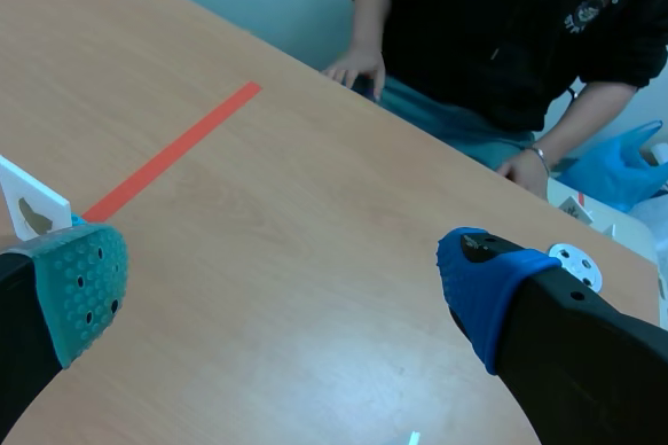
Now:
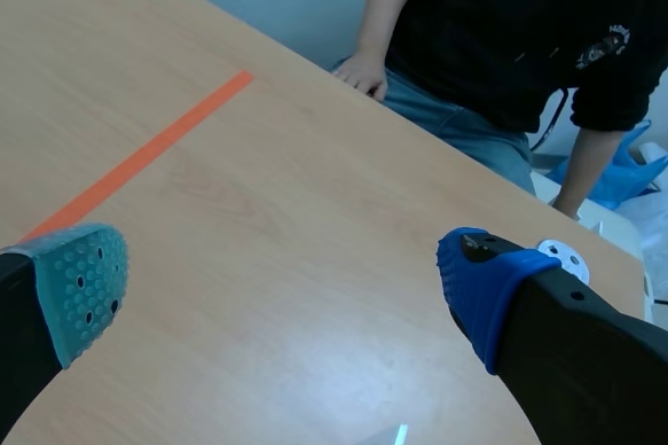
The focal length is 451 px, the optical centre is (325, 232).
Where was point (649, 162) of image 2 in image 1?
[661, 163]
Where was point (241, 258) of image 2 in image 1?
[250, 267]
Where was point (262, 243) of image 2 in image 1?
[272, 252]
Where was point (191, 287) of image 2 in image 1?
[202, 296]
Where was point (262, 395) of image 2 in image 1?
[273, 403]
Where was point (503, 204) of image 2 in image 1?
[513, 209]
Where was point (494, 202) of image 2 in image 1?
[503, 207]
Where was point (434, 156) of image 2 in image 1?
[442, 162]
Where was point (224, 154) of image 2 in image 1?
[232, 164]
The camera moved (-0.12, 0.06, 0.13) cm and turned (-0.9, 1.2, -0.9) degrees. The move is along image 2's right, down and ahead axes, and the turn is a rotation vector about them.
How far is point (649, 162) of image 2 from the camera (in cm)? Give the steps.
Same point in image 1: (661, 163)
Lens distortion: small
Corrected for the turn = (661, 163) rotated by (0.9, -1.2, 0.9) degrees = (648, 162)
Disparity in x = 648 - 649 = -1 px, too small to triangulate
Depth by eye ~ 147.7 cm
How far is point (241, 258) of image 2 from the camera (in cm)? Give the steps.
Same point in image 1: (250, 267)
Lens distortion: small
Corrected for the turn = (250, 267) rotated by (0.9, -1.2, 0.9) degrees = (240, 259)
Disparity in x = 240 - 241 = -1 px, too small to triangulate
Depth by eye ~ 43.2 cm
